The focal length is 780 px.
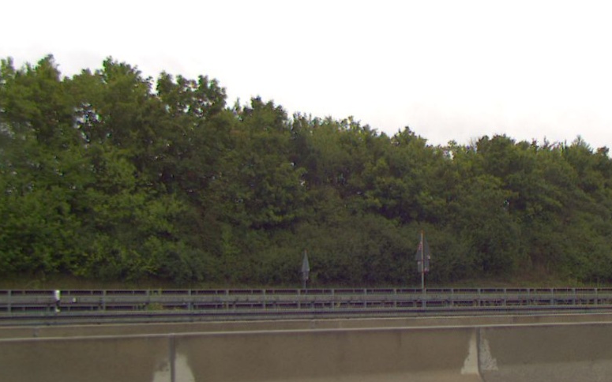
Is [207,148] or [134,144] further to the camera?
[207,148]

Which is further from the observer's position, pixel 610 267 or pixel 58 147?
pixel 610 267

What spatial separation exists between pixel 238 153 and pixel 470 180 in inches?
682

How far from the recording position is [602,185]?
68.0 m

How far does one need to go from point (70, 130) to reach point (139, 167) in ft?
13.8

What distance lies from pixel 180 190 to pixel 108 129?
20.9 feet

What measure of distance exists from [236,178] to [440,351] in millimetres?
43721

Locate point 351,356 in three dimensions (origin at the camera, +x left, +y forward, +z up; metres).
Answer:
(-0.47, 7.85, -1.63)

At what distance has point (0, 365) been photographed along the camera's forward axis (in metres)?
6.44

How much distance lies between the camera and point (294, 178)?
50.6 m

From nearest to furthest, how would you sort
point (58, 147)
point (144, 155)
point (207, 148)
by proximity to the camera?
point (58, 147), point (144, 155), point (207, 148)

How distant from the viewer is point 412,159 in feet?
184

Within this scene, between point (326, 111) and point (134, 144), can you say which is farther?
point (326, 111)

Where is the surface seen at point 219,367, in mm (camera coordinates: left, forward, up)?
(799, 7237, -1581)

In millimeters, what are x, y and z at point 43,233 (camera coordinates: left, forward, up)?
(13553, 41742, -2180)

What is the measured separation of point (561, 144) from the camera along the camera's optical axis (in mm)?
70894

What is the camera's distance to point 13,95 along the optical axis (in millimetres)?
44126

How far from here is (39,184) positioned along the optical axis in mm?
42544

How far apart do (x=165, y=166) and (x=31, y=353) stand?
41.8m

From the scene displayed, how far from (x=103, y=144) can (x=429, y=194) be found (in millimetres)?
23038

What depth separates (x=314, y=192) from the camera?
174 ft

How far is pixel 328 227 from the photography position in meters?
51.0

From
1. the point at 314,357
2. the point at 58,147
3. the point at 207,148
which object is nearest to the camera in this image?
the point at 314,357
